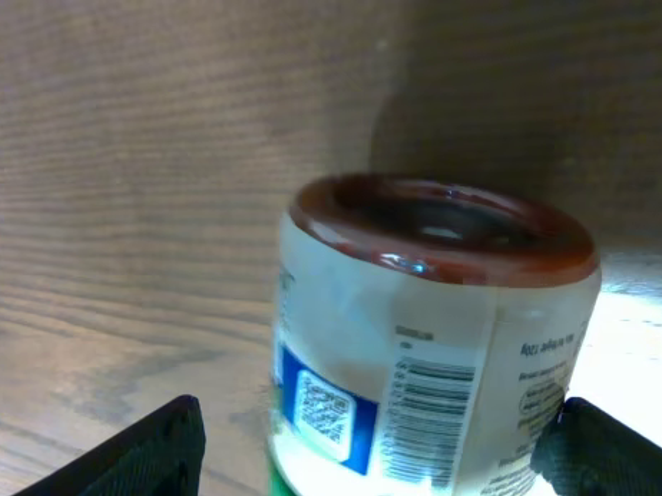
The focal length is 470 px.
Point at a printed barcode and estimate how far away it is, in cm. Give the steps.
Location: (433, 386)
Edge pixels: (388, 414), (463, 429)
Apparent size = √((463 − 388)² + (429 − 414)²) = 76 px
Real size ≈ 1.2 cm
Distance = focal length × real size / apparent size = 470 × 1.2 / 76 = 7.4 cm
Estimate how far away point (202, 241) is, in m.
0.171
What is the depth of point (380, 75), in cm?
12.8
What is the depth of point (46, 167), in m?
0.192
